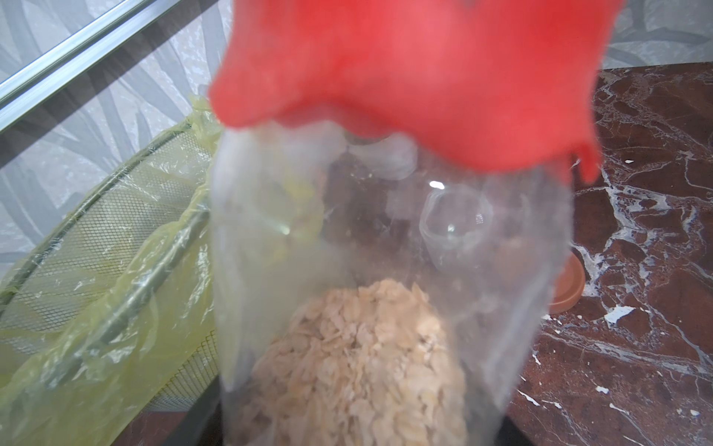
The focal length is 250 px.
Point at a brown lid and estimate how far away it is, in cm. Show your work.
Location: (570, 281)
Edges: (562, 312), (577, 258)
Span in the image = sqrt((577 - 562)**2 + (312 - 258)**2) = 56 px
True span ~ 6.0 cm
Depth = focal length * true span / span in the image = 250 * 6.0 / 56 = 26.8 cm
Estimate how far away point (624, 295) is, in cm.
26.3
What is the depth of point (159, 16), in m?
0.358
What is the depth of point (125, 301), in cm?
11.9
